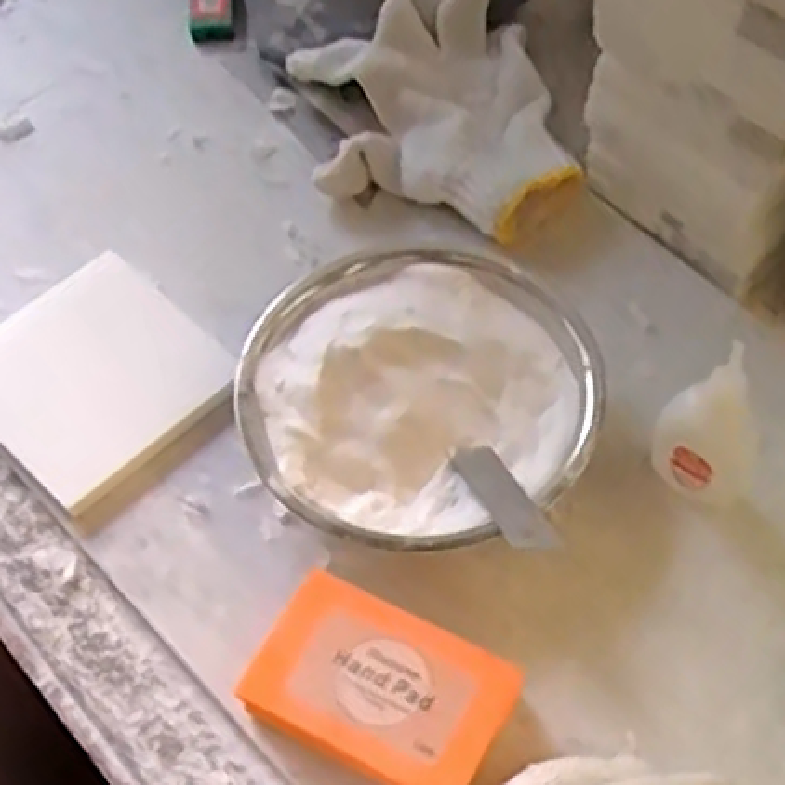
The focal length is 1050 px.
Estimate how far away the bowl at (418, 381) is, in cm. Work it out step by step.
Opposite edges: (232, 396), (604, 393)
Real size ≈ 16.1 cm
Size in the image = √((604 - 232)² + (396 - 393)²) = 372 px
Depth = focal length × real size / size in the image = 1050 × 16.1 / 372 = 45.4 cm
